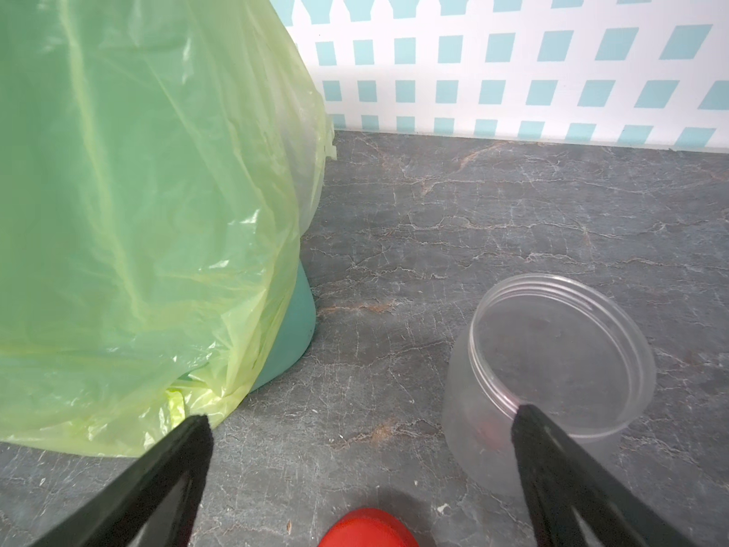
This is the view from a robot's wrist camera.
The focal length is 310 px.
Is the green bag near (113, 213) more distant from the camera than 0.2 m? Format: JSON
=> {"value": false}
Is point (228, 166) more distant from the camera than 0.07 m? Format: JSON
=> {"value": true}
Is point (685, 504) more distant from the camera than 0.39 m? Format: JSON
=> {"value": false}
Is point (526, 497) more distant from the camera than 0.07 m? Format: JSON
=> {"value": true}
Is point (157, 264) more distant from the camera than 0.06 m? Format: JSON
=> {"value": true}
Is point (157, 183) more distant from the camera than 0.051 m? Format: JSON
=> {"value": true}
